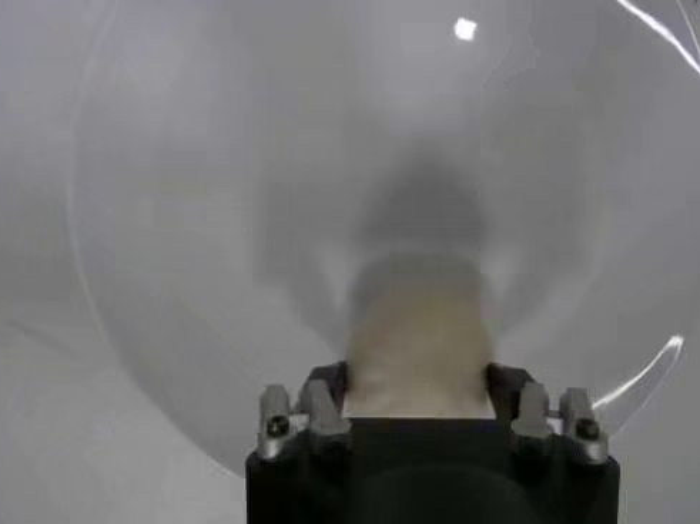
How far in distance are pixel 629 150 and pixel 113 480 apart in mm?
317

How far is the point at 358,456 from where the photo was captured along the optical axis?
0.144m

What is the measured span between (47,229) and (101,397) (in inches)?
3.48

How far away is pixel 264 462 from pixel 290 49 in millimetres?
187

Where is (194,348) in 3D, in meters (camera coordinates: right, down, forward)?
(-0.077, 0.043, 0.243)

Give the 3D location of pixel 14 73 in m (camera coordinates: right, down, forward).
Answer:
(-0.161, -0.091, 0.245)

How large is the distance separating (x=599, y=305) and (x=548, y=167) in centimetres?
7.8

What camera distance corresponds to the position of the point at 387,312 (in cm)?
24.4

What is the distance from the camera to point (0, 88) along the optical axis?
0.245 meters

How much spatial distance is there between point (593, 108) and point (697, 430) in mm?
186

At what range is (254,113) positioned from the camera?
23.7 cm

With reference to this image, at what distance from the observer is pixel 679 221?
0.764ft

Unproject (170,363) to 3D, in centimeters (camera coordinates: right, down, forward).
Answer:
(-8.8, 5.1, 24.3)

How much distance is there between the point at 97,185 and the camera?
0.237 m

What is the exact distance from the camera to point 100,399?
25.2cm

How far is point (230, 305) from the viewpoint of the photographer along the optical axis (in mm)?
243

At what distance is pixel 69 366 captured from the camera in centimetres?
25.2

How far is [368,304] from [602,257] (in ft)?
0.411
